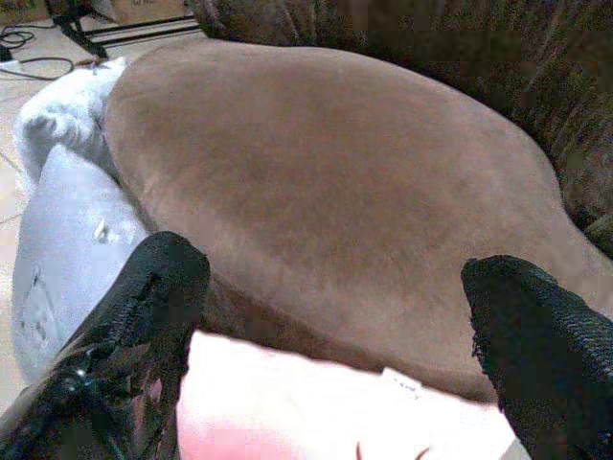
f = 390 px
3D distance between the surface at (160, 236) and the surface at (429, 435): 0.273m
the surface at (418, 118) distance from the pink pillow at (336, 406): 0.356m
